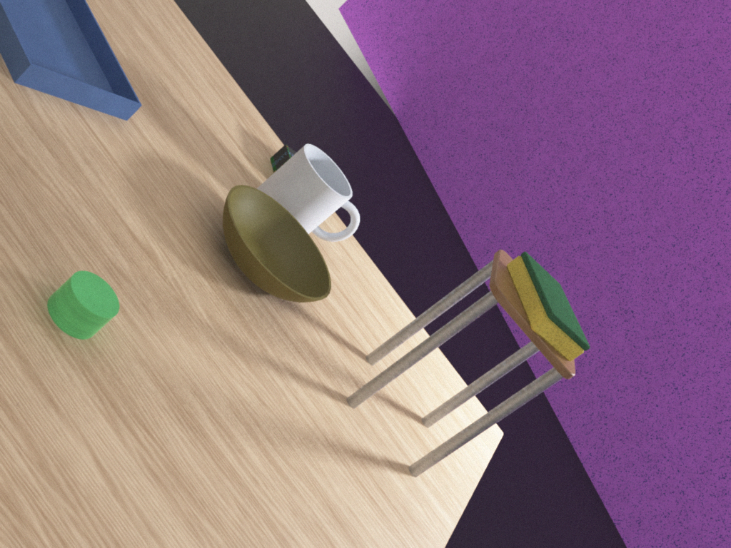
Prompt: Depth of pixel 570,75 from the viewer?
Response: 475.1 cm.

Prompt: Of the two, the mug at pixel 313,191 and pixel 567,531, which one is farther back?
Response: Pixel 567,531.

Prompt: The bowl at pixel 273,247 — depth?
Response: 90.5 cm.

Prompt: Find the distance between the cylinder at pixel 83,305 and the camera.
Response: 57.6 cm.

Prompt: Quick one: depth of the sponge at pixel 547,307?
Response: 76.8 cm.

